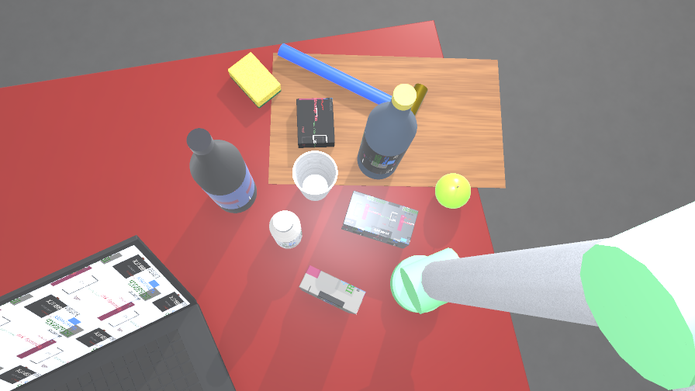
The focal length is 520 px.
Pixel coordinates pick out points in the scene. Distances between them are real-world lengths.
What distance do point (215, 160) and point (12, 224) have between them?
46.4 cm

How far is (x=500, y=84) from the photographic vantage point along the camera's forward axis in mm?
1927

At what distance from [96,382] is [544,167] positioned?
5.155 ft

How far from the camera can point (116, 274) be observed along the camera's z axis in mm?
734

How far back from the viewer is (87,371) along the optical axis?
844mm

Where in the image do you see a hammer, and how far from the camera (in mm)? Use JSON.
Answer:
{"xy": [345, 78], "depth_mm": 963}

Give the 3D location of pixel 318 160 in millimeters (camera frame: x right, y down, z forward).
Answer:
(-49, -60, 878)

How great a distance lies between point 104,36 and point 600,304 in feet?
6.537

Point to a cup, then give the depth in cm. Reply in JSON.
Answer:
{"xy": [315, 174], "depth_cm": 94.4}

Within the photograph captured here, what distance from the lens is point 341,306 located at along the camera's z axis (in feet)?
2.398

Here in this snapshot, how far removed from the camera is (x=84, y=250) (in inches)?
35.26

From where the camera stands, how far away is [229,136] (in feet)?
3.129

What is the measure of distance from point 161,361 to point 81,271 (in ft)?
0.774

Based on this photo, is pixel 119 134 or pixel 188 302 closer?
pixel 188 302

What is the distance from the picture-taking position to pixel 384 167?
86.9 cm

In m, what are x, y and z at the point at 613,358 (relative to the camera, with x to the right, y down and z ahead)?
(0.893, 0.547, 1.741)

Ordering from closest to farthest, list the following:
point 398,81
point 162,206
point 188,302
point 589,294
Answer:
1. point 589,294
2. point 188,302
3. point 162,206
4. point 398,81

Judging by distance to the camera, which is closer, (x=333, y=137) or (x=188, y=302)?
(x=188, y=302)

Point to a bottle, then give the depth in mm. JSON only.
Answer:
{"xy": [388, 134], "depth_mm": 747}

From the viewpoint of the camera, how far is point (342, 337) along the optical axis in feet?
2.924
